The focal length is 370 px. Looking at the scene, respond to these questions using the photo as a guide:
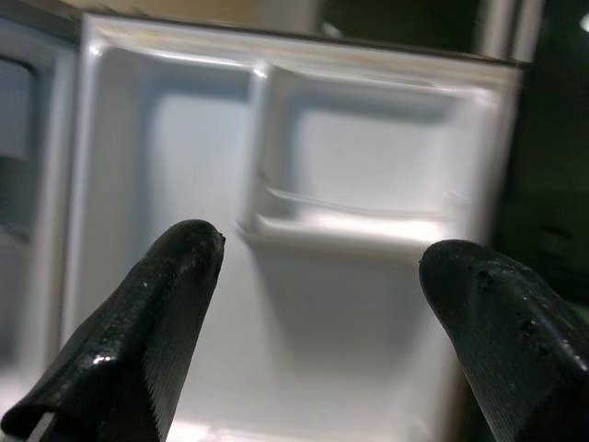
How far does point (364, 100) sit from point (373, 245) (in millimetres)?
125

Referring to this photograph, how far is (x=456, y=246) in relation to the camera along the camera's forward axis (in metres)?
0.09

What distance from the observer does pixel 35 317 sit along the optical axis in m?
0.45

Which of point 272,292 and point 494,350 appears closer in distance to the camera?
point 494,350

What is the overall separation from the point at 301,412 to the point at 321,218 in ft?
0.62

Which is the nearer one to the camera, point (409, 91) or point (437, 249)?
point (437, 249)

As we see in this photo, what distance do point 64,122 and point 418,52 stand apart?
1.047 feet

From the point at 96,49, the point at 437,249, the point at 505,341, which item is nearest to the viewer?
the point at 505,341

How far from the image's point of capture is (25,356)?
471 mm

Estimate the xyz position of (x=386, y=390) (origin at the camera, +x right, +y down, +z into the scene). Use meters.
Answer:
(0.083, 0.160, 0.344)

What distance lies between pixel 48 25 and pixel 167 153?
0.599 ft

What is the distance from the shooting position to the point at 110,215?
344 mm

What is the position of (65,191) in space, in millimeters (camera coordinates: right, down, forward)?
(-216, -24, 349)

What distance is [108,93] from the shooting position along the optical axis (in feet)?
1.05

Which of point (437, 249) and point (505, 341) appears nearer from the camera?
point (505, 341)

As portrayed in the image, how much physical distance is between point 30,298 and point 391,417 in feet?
1.44

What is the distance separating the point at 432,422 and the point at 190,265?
31.5 cm

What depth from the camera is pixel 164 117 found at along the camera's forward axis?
13.24 inches

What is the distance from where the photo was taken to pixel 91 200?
1.082 feet

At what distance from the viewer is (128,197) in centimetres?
35.3

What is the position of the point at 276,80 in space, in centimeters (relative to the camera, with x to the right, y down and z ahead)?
(-1.6, -11.5, 31.4)

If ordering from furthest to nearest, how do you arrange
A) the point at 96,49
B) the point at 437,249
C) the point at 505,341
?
the point at 96,49
the point at 437,249
the point at 505,341

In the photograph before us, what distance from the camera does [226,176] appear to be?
336mm
